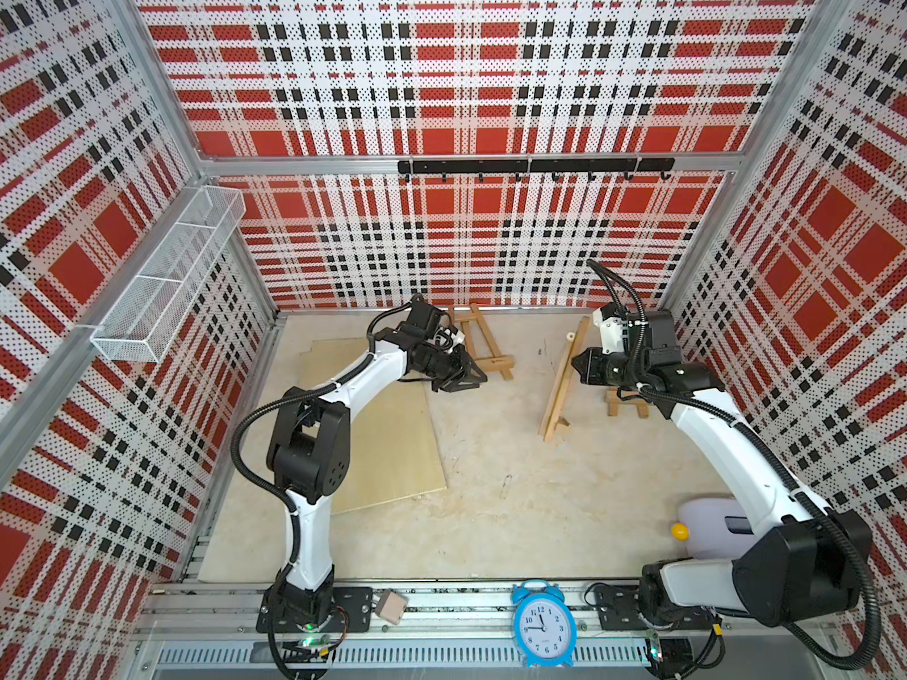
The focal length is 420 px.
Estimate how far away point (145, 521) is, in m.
0.763
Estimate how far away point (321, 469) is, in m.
0.529
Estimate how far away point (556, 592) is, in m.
0.756
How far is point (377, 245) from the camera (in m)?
1.111
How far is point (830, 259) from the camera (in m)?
0.734
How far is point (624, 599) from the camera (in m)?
0.753
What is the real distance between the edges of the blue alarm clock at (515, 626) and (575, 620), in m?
0.101
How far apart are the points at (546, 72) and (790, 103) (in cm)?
48.3
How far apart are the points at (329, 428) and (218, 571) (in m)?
0.518
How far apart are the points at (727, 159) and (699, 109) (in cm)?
14.1
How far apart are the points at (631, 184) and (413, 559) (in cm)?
95.6
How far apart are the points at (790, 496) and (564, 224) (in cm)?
79.7
